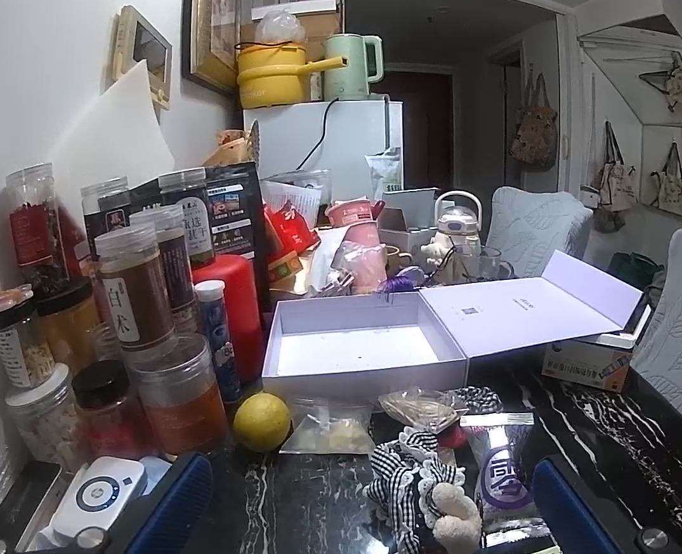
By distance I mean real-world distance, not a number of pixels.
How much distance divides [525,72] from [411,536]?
289.6 centimetres

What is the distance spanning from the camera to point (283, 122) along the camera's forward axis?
1175 mm

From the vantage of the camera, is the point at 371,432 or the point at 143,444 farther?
the point at 371,432

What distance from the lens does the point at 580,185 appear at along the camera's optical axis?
188.8cm

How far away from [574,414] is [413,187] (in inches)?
154.52

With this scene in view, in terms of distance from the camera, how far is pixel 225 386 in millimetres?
428

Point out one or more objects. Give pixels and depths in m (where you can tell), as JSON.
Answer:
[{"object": "lemon", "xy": [261, 422], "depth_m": 0.337}, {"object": "purple packet", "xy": [504, 478], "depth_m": 0.248}, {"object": "open lilac box", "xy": [365, 351], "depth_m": 0.538}, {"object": "small clear bag", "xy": [330, 433]}, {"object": "net pouch", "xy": [422, 408]}, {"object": "fridge", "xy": [332, 134], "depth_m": 1.194}]

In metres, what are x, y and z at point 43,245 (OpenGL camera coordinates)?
(-0.308, 0.048, -0.318)

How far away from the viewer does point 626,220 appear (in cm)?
193.8

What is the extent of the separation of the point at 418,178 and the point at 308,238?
11.875 feet

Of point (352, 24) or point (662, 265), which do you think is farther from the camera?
point (352, 24)

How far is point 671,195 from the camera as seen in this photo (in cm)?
184.1

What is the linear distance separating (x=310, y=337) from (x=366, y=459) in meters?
0.269

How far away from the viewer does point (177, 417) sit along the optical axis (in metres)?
0.319

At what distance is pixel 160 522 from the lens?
0.070 meters

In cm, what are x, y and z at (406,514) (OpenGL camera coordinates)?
(4.3, -15.8, -22.3)

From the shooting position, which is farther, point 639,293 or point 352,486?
point 639,293

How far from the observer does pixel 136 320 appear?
1.008ft
